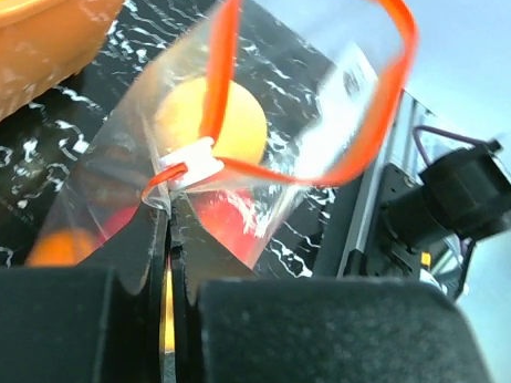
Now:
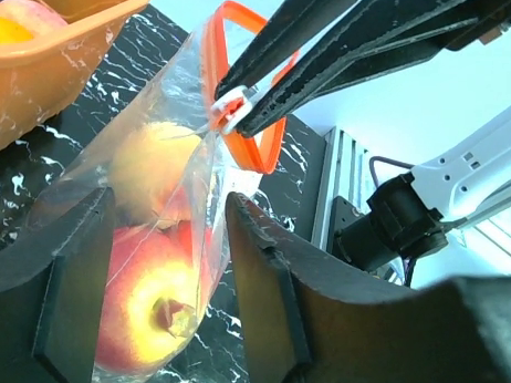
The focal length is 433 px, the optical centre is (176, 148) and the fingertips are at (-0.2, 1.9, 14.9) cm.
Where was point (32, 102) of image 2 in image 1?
[33, 65]
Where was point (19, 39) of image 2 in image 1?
out of view
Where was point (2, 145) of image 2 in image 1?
[10, 110]
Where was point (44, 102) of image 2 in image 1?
[50, 64]
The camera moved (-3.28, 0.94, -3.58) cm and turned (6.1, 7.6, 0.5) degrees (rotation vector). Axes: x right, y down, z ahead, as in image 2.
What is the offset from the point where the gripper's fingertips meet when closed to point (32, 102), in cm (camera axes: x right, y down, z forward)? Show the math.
Same point in image 1: (33, 65)
Lens distortion: small
Without the rotation = (33, 65) rotated by (-6.1, -7.6, -0.5) degrees = (-32, 110)
Parallax in x = -32 - 32 = -64 px
Pixels from centre = -32 - 176 = -208 px
Depth = (focal length * move right - pixels from centre * move ahead) / parallax = (433 * (-3.28) - (-208) * (-3.58)) / (-64) = (-1420.24 - 744.64) / (-64) = -2164.88 / (-64) = 33.8 cm
Right of the camera = (x - centre x) * depth / focal length = (32 - 176) * 33.8 / 433 = -11.2 cm
Down from the camera = (y - centre y) * depth / focal length = (102 - 148) * 33.8 / 433 = -3.6 cm
Offset = (right, down, depth) - fingertips = (-11.2, -3.6, 33.8) - (-0.2, 1.9, 14.9) = (-11.0, -5.5, 18.9) cm
Between the fingers? no
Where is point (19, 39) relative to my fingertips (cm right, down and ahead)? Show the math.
Same point in image 1: out of view, so can't triangulate
Estimated depth: about 29.6 cm
Right of the camera: about -10.8 cm
Down from the camera: about -7.6 cm
Offset = (right, down, depth) - fingertips = (-10.8, -7.6, 29.6) - (-0.2, 1.9, 14.9) = (-10.6, -9.5, 14.7) cm
Between the fingers? no
